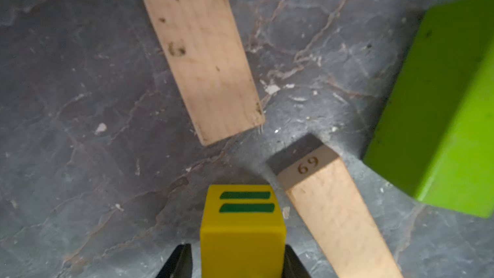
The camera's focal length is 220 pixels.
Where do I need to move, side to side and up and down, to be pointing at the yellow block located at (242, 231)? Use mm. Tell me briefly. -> Jog 4mm to the right and 29mm up.
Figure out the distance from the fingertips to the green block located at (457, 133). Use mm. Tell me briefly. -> Around 89mm, I'd say.
